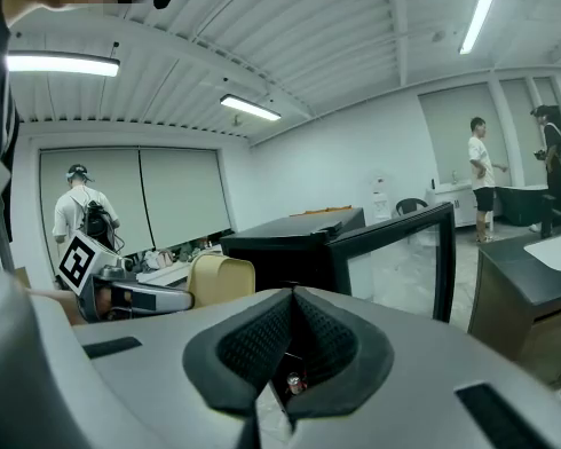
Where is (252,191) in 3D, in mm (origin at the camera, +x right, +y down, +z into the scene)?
(-760, -864, 4570)

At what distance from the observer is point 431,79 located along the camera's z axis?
68.81 inches

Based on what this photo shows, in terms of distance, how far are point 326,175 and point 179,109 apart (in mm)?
3154

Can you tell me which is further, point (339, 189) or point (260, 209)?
point (260, 209)

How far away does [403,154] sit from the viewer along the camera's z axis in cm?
256.3

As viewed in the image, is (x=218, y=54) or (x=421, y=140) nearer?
(x=218, y=54)

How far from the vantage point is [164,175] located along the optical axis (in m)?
3.078

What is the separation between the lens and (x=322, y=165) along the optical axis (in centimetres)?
353.4

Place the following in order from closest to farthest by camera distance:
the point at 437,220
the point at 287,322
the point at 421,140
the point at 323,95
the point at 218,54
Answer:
the point at 287,322, the point at 437,220, the point at 218,54, the point at 421,140, the point at 323,95

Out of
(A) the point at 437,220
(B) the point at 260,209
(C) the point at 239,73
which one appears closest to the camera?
(A) the point at 437,220

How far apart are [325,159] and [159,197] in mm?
3484

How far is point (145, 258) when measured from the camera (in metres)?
2.865

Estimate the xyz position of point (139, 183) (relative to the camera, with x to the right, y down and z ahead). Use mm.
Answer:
(-2642, -672, 2718)

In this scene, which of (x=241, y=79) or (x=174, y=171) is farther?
(x=174, y=171)

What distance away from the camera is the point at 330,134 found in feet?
10.794

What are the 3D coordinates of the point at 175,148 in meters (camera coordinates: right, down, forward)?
(-2.252, -1.542, 3.190)

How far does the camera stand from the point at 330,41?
4.616ft

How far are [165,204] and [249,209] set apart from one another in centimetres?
199.3

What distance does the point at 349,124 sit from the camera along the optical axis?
3008 mm

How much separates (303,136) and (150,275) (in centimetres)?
419.5

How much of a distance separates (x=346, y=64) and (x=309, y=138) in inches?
70.74

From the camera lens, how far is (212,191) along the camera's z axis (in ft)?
12.777

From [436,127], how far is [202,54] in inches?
150.80
